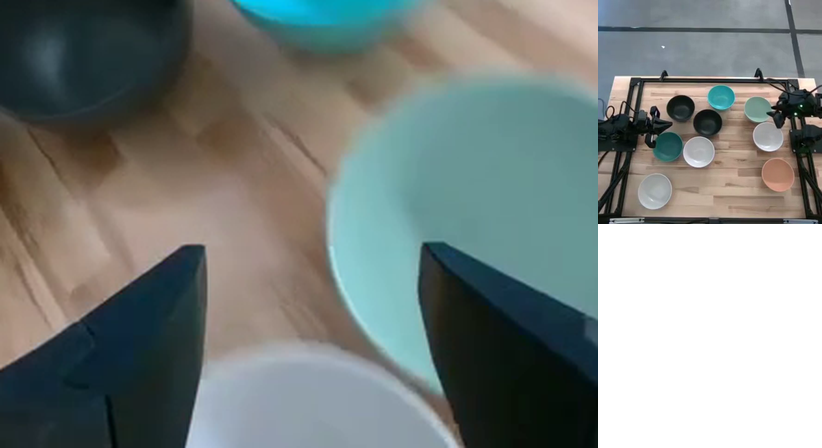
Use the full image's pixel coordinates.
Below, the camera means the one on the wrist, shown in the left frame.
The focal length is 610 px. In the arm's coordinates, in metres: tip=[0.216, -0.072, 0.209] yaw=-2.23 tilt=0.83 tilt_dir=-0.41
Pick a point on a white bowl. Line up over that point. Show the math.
White bowl: pixel (308, 424)
Spot straight below the gripper: (388, 373)
Offset right in the image ≈ -0.042 m
Offset up in the image ≈ -0.018 m
Image right, in the arm's axes = (cos(yaw), sin(yaw)) = (cos(-2.23), sin(-2.23)) = (-0.612, -0.790)
Image up, in the arm's axes = (-sin(yaw), cos(yaw)) = (0.790, -0.612)
Move = offset right × image right + offset up × image up = -0.042 × (-0.612, -0.790) + (-0.018) × (0.790, -0.612) = (0.011, 0.044) m
Target = tip + move = (0.216, -0.072) + (0.011, 0.044) = (0.227, -0.028) m
Distance to move = √(0.011² + 0.044²) = 0.045 m
Lined up before the move (within 0.02 m)? 0.045 ≥ 0.02, so no
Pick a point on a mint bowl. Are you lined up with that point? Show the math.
Mint bowl: pixel (512, 228)
Spot straight below the gripper: (388, 373)
Offset right in the image ≈ 0.067 m
Offset up in the image ≈ 0.078 m
Image right, in the arm's axes = (cos(yaw), sin(yaw)) = (cos(-2.23), sin(-2.23)) = (-0.612, -0.790)
Image up, in the arm's axes = (-sin(yaw), cos(yaw)) = (0.790, -0.612)
Move = offset right × image right + offset up × image up = 0.067 × (-0.612, -0.790) + 0.078 × (0.790, -0.612) = (0.021, -0.101) m
Target = tip + move = (0.216, -0.072) + (0.021, -0.101) = (0.237, -0.173) m
Distance to move = √(0.021² + (-0.101)²) = 0.103 m
Lined up (within 0.02 m)? 0.103 ≥ 0.02, so no
